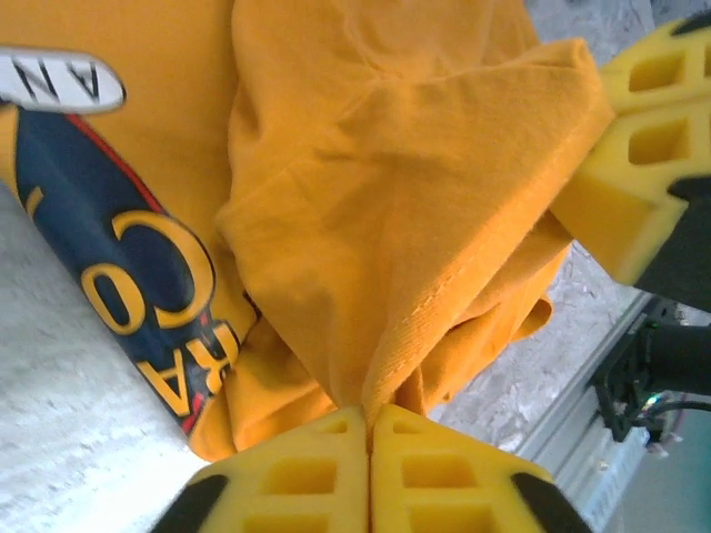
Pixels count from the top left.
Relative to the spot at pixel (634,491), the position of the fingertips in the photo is higher.
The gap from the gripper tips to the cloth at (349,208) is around 2.5 inches.
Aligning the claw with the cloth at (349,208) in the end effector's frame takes 0.2 inches to the left and 1.2 inches up.
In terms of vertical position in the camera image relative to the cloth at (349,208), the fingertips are further down.
